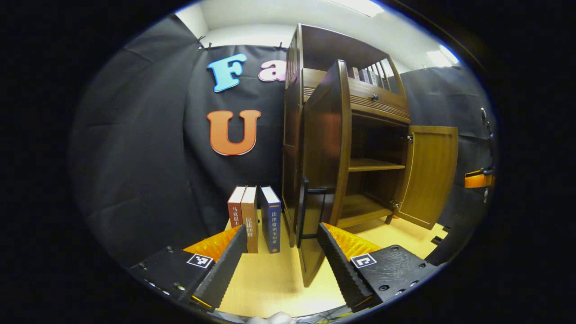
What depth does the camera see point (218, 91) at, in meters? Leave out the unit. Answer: 0.679
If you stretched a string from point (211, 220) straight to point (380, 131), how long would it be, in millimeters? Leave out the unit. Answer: 1209
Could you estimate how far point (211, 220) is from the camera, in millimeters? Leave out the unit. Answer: 793
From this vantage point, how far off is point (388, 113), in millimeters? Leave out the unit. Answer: 423
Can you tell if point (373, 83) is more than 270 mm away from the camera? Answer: yes
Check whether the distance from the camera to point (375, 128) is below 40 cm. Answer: no
